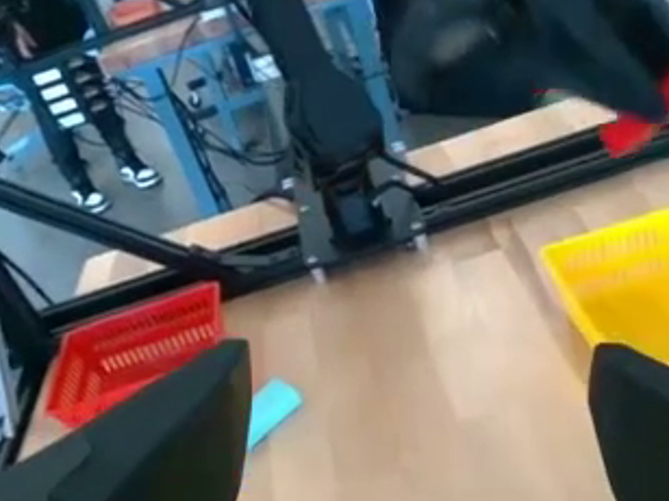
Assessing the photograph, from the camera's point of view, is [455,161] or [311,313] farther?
[455,161]

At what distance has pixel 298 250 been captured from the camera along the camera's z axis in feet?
2.364

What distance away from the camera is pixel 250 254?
0.736 metres

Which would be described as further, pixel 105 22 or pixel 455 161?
pixel 105 22

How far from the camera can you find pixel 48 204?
657mm

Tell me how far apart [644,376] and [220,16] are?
6.270 feet

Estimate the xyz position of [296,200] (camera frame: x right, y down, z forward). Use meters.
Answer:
(-0.042, -0.056, 0.793)

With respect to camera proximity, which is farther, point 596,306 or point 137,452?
point 596,306

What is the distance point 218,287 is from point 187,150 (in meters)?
1.426

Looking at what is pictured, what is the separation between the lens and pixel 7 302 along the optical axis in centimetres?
69.8

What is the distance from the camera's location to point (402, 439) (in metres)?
0.505

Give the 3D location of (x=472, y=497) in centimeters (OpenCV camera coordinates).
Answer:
(8.9, 16.0, 44.7)

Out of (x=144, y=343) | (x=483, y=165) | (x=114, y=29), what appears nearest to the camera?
(x=144, y=343)

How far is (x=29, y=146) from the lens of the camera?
360.0 cm

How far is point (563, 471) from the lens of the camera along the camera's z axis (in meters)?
0.441

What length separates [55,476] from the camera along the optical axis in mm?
67

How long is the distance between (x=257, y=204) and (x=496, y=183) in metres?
0.297

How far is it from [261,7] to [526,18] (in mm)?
345

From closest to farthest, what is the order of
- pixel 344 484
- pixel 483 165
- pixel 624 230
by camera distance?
pixel 344 484, pixel 624 230, pixel 483 165

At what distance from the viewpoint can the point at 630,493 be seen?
0.297ft

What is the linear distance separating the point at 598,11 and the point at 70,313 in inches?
23.68

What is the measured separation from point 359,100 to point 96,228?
10.86 inches

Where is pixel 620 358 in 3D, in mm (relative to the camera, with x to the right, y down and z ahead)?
(41, 15, 98)
